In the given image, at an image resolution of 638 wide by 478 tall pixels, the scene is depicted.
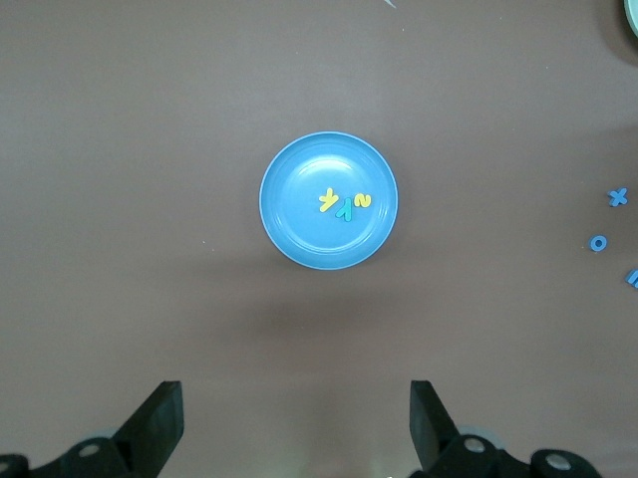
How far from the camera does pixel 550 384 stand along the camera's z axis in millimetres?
647

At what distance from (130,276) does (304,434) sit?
38.5cm

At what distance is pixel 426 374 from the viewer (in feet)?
2.086

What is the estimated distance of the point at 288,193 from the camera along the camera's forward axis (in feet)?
1.854

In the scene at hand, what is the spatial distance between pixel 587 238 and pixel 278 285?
48.9 cm

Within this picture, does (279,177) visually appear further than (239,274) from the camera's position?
No

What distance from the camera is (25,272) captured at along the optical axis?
58.3 cm

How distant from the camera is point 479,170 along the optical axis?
1.886ft

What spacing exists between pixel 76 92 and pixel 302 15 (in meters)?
0.333

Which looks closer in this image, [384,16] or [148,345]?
[384,16]

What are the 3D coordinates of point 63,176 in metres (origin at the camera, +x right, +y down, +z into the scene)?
(-0.377, -0.097, 0.558)

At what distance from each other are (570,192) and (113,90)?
2.260 feet

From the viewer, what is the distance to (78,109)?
0.541 m

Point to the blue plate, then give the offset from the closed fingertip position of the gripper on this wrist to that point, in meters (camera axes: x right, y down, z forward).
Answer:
[300,233], offset (-0.022, -0.077, 0.413)

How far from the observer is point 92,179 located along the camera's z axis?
0.560 metres

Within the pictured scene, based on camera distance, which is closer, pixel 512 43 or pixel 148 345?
pixel 512 43

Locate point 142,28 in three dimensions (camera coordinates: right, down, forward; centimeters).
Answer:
(-24.6, -29.4, 52.3)

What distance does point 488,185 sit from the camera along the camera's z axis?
0.580m
